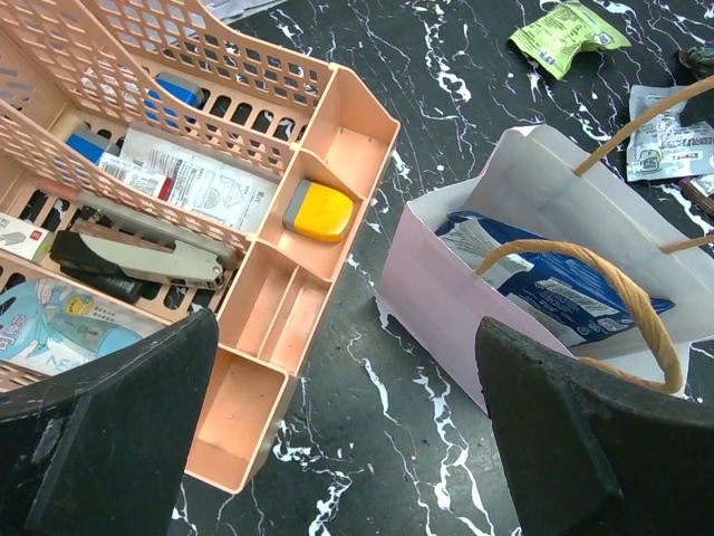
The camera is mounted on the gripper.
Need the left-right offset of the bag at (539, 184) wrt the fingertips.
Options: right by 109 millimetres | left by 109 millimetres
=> right by 109 millimetres
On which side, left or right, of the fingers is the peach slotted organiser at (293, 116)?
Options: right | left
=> left
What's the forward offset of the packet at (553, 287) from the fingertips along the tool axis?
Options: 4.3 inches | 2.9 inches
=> 2.9 inches
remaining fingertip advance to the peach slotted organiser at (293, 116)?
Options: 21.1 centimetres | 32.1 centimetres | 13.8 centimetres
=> 32.1 centimetres
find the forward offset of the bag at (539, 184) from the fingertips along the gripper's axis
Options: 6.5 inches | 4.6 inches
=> 4.6 inches
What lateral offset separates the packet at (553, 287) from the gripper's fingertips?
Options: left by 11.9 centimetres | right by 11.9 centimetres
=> right by 11.9 centimetres
